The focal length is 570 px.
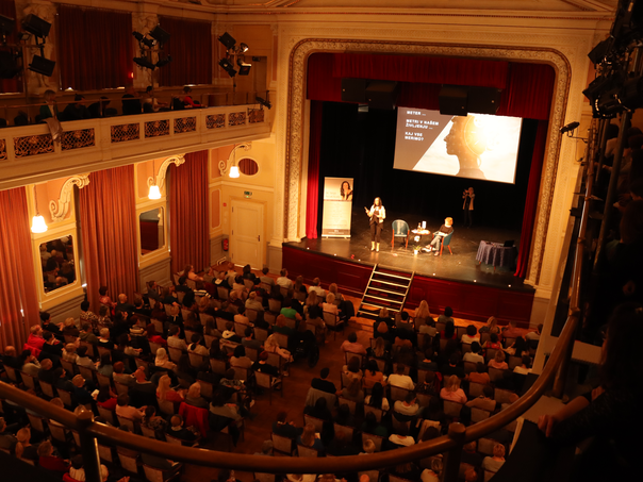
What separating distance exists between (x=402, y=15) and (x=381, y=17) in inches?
20.1

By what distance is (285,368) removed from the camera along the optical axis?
1032cm

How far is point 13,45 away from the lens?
8426 mm

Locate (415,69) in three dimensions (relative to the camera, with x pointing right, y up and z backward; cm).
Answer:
(213, 389, -1289)

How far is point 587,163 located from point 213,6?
10283mm

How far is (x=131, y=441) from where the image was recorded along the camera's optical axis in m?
1.89

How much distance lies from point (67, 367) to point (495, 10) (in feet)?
35.2

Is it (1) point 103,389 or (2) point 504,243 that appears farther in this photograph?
(2) point 504,243

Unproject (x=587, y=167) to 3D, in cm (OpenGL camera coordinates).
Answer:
(361, 100, -779)

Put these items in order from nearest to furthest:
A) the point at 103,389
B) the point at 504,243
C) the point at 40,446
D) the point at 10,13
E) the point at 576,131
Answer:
1. the point at 40,446
2. the point at 103,389
3. the point at 10,13
4. the point at 576,131
5. the point at 504,243

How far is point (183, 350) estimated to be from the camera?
9.34 m

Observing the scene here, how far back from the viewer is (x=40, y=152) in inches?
346

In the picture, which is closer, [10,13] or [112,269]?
[10,13]

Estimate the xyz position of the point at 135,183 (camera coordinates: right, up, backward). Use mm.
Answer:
(-4397, 1360, -13263)

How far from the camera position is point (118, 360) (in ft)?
29.6

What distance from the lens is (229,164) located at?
1549 centimetres

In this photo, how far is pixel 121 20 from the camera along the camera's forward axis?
11.9m

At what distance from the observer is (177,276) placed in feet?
44.8

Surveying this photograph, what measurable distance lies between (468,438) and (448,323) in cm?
880

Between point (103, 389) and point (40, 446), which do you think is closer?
point (40, 446)

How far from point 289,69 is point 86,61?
198 inches

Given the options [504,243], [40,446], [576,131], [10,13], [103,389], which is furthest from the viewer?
[504,243]

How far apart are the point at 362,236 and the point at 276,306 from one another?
519 centimetres
